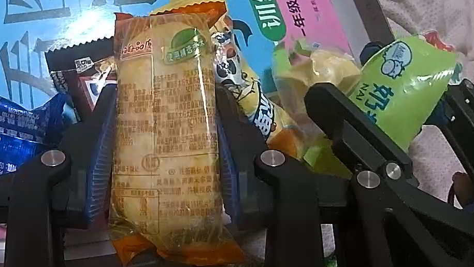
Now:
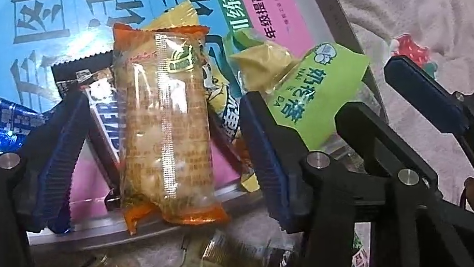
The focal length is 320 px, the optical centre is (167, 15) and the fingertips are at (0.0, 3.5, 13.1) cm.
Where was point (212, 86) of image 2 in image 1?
[242, 82]
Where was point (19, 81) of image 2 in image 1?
[8, 68]
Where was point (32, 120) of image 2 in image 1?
[20, 118]
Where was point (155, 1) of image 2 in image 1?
out of view
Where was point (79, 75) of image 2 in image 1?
[78, 64]
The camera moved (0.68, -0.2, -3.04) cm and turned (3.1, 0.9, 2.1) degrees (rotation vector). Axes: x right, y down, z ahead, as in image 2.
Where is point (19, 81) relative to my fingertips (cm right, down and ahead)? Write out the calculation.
Same point in image 1: (8, 68)
Lens distortion: large, but it mostly cancels out here
With the camera's turn undone = (8, 68) rotated by (-3.1, -0.9, -2.1) degrees = (2, 92)
Parallax in x = 2 − 19 = -17 px
Pixels from centre = 2 − 167 = -165 px
Depth = (focal length × move right − pixels from centre × move ahead) ÷ parallax = (320 × 0.68 − (-165) × (-3.04)) ÷ (-17) = (217.6 − 501.6) ÷ (-17) = -284 ÷ (-17) = 16.7 cm
Right of the camera ≈ -8.5 cm
Down from the camera ≈ 3.8 cm
Offset = (right, down, depth) − fingertips = (-8.5, 3.8, 16.7) − (0.0, 3.5, 13.1) = (-8.5, 0.3, 3.6) cm
If I closed now, would that point be between the fingertips? no
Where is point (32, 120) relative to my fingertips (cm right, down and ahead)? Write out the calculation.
Same point in image 1: (20, 118)
Lens distortion: large, but it mostly cancels out here
With the camera's turn undone = (20, 118) rotated by (-3.1, -0.9, -2.1) degrees = (15, 144)
Parallax in y = 144 − 120 = 24 px
Pixels from centre = 144 − 15 = 129 px
Depth = (focal length × move down − pixels from centre × move ahead) ÷ parallax = (320 × (-0.2) − 129 × (-3.04)) ÷ 24 = (-64 − (-392.16)) ÷ 24 = 328.16 ÷ 24 = 13.7 cm
Right of the camera ≈ -6.4 cm
Down from the camera ≈ 5.0 cm
Offset = (right, down, depth) − fingertips = (-6.4, 5.0, 13.7) − (0.0, 3.5, 13.1) = (-6.4, 1.5, 0.6) cm
If I closed now, would that point be between the fingertips? no
